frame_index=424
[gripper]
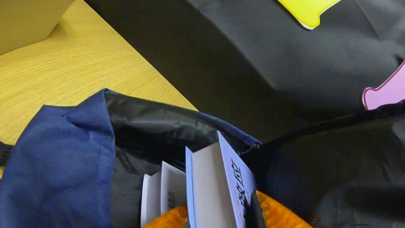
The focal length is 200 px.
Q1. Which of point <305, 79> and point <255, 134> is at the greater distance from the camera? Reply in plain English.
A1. My answer is point <255, 134>.

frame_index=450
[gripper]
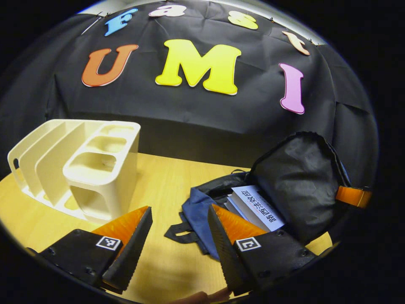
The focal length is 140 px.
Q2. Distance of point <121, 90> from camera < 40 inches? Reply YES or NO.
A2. YES

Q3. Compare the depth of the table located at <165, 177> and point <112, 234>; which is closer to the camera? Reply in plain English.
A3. Pretty sure it's point <112, 234>.

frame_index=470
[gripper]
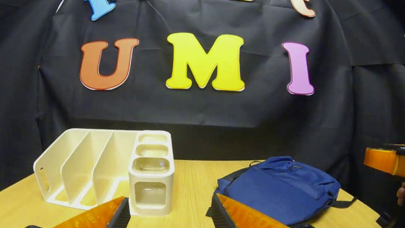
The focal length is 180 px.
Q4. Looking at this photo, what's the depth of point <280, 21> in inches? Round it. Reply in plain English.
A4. Looks like 28 inches.

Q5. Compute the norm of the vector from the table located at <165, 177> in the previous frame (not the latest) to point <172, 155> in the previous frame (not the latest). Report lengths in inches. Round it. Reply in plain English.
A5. Close to 7 inches.

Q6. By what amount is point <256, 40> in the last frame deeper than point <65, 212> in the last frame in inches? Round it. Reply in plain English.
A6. Around 19 inches deeper.

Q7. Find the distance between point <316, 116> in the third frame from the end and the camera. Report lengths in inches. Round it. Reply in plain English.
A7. Roughly 15 inches.

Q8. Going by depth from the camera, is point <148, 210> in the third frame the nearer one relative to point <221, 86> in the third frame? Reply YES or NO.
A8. YES

